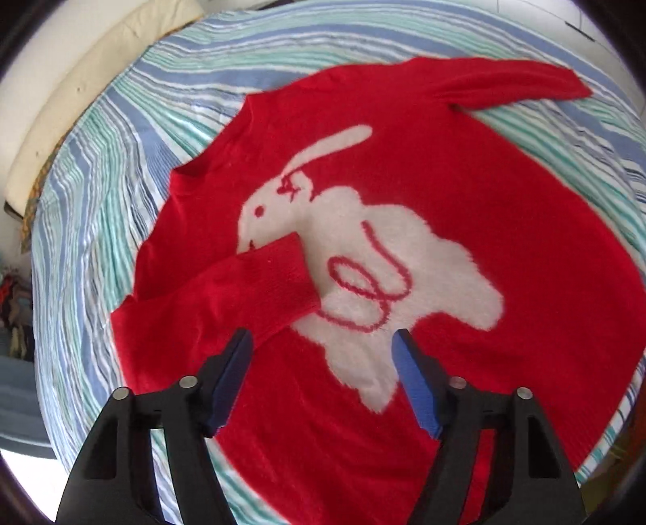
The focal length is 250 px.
The distance from the camera to the red rabbit sweater at (464,170) is 14.3 centimeters.
From the viewpoint of this photo, pixel (142,151) is 37.8 centimeters away.
Pixel (166,361) lies at roughly 17.2 centimeters from the camera.
Comparing how far pixel (170,394) and pixel (370,68) are from the camera, the farther is pixel (370,68).
Measured from the camera, pixel (245,210) is 20.3 centimeters away.
From where the picture was taken, pixel (447,187) is about 14.3 centimeters away.
